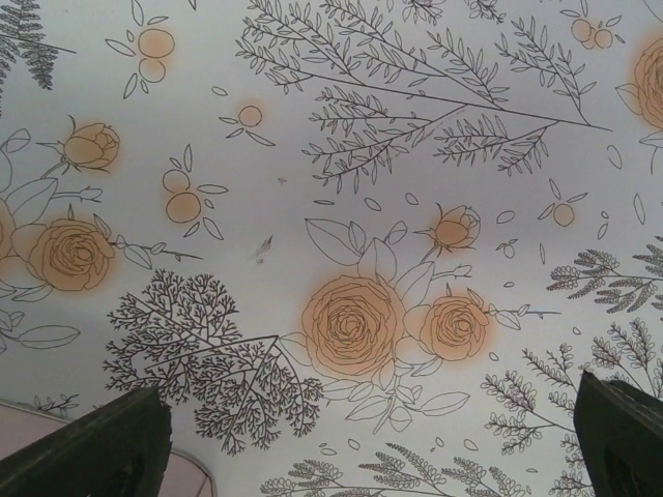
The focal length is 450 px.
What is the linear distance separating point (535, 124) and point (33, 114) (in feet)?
0.625

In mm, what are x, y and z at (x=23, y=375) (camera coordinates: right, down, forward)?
(-110, 46, 169)

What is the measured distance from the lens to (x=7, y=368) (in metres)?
0.169

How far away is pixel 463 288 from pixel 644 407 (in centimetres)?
10.3

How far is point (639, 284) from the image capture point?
0.177 metres

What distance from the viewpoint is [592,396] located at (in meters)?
0.091

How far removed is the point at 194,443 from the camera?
6.74 inches

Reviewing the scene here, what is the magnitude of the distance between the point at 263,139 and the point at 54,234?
0.083m

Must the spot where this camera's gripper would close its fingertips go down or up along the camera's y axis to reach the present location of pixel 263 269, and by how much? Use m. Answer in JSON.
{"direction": "up", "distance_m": 0.027}

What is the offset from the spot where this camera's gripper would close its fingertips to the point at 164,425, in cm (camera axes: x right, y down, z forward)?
(-4.7, 0.3, 0.4)

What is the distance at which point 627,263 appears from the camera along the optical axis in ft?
0.581

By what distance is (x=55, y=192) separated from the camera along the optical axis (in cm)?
17.0

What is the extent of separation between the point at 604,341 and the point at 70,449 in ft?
0.616

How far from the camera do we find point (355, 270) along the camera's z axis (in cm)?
17.3

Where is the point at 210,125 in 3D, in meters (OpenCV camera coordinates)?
(-0.045, -0.046, 0.172)

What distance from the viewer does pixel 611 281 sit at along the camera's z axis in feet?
0.581

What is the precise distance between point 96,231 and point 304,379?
9.4 cm

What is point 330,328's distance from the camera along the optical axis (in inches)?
6.81

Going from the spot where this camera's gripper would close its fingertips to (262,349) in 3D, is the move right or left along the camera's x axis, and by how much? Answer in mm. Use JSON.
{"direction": "left", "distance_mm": 37}

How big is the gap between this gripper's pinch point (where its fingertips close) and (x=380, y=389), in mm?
82

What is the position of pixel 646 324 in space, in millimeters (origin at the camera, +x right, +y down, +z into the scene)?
(135, 33, 177)

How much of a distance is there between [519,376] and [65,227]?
0.183 meters
